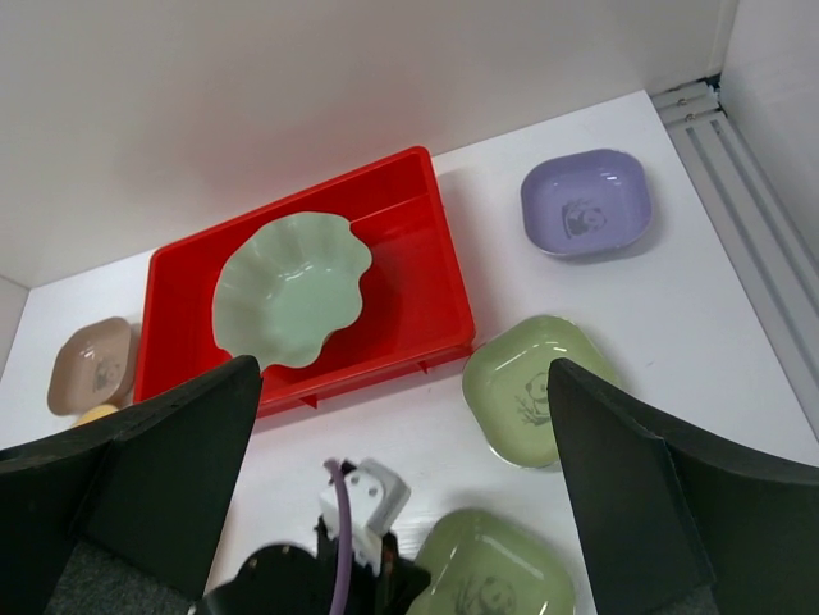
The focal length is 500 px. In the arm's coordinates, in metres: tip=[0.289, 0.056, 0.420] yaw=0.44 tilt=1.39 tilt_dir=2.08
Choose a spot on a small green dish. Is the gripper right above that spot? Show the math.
Small green dish: pixel (507, 372)
Where the gripper would land: (560, 517)
Gap right in the picture ≈ -0.039 m
Gap up in the picture ≈ 0.150 m
Picture right, in the arm's axes = (cos(yaw), sin(yaw)) = (cos(0.44), sin(0.44)) = (0.905, 0.426)
Picture up, in the arm's axes = (-sin(yaw), cos(yaw)) = (-0.426, 0.905)
Move = gap right · picture right + gap up · picture up = -0.039 · (0.905, 0.426) + 0.150 · (-0.426, 0.905) = (-0.099, 0.119) m
New position = tip + move = (0.289, 0.056) + (-0.099, 0.119) = (0.190, 0.175) m
Distance to move = √((-0.099)² + 0.119²) = 0.155 m
Lined up (within 0.02 m)? 0.155 ≥ 0.02, so no
